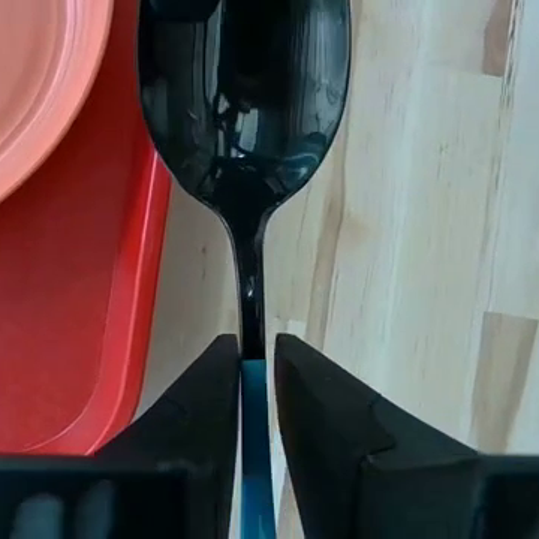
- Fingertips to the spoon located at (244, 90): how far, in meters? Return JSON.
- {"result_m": 0.057}
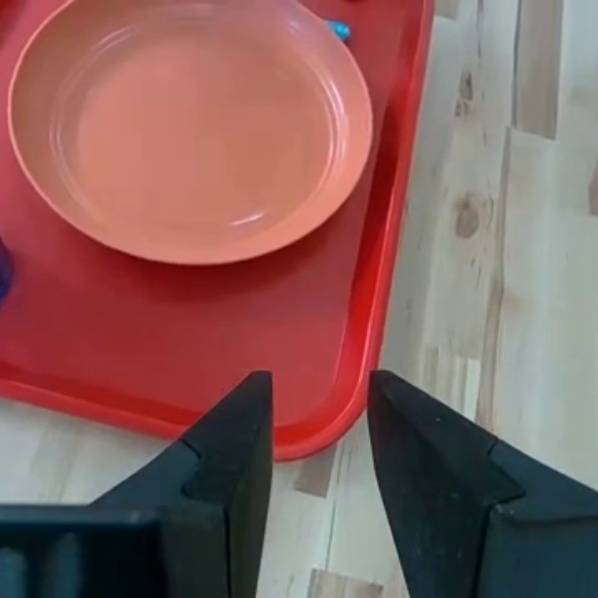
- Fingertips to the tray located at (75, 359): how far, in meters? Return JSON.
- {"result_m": 0.267}
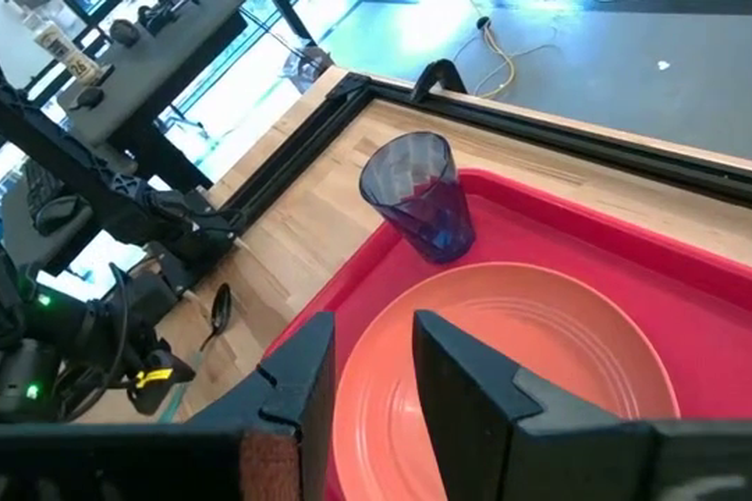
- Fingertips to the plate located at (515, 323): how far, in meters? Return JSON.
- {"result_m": 0.326}
